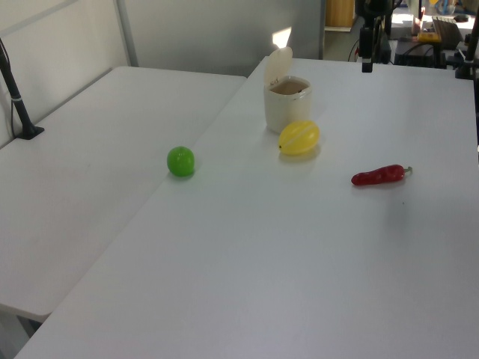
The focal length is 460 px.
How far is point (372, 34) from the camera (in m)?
0.920
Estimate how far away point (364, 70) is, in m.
0.990
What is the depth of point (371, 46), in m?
0.933
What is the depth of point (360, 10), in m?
0.938
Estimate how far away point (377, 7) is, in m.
0.918
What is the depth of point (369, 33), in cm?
92.1
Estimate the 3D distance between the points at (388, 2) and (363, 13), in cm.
5.2
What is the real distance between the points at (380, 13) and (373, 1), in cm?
3.0
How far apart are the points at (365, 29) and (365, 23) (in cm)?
2.9
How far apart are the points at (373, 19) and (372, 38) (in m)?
0.042
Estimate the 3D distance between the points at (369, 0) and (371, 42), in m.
0.081
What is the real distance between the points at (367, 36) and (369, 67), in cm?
7.6
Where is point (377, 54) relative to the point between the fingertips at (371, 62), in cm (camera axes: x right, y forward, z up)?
2.1, 2.6, 2.6
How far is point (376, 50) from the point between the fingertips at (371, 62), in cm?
4.3
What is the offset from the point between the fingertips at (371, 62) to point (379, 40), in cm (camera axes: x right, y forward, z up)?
1.9, 0.6, 5.1
